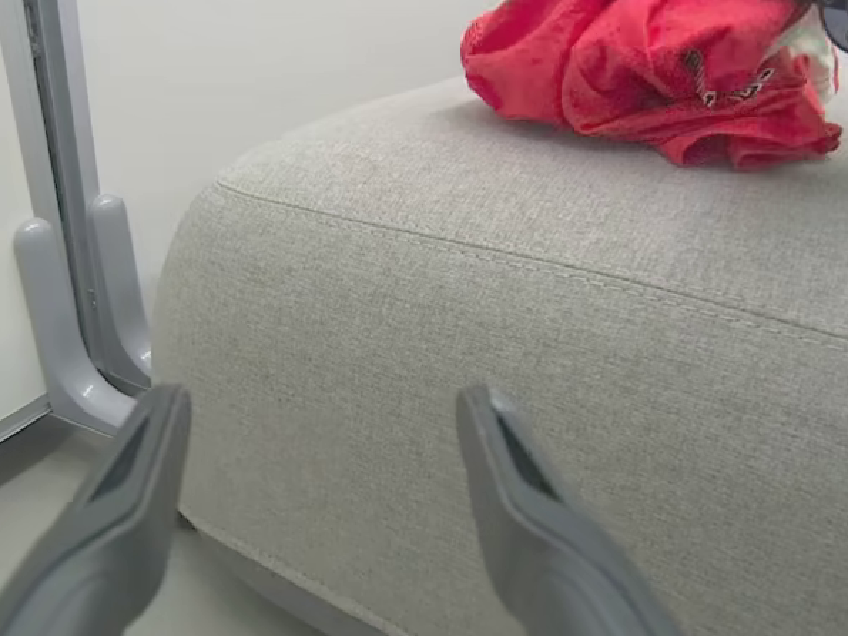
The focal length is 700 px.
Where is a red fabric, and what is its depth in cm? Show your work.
Location: (577, 50)
Edges: (464, 65), (800, 17)
Apparent size = sqrt((800 - 464)^2 + (65 - 17)^2) = 339 px
Physical size ≈ 15.1 cm
Depth = focal length * physical size / apparent size = 700 * 15.1 / 339 = 31.2 cm
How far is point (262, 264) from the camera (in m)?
0.351
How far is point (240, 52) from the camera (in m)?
0.753
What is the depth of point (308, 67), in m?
0.868
